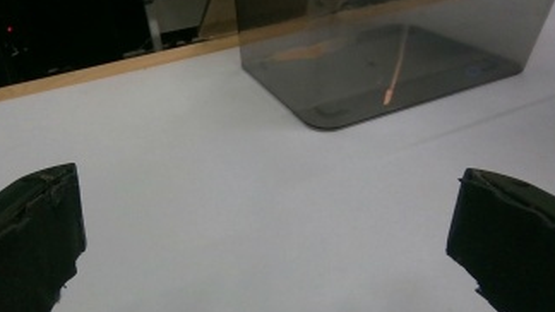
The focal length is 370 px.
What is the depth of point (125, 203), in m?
0.237
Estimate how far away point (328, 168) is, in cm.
24.8
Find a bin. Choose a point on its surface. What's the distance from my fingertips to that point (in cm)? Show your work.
Where the fingertips would meet: at (265, 187), depth ≈ 11.2 cm
Bin: at (389, 55), depth ≈ 26.0 cm
Ahead = object depth - fingertip depth = 26.0 - 11.2 = 14.8 cm
Right of the fingertips ≈ 10.2 cm
Down from the fingertips ≈ -8.4 cm
Straight-line distance = √(ahead² + right² + down²) = √(14.8² + 10.2² + (-8.4)²) = 19.8 cm
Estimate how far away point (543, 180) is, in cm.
22.4
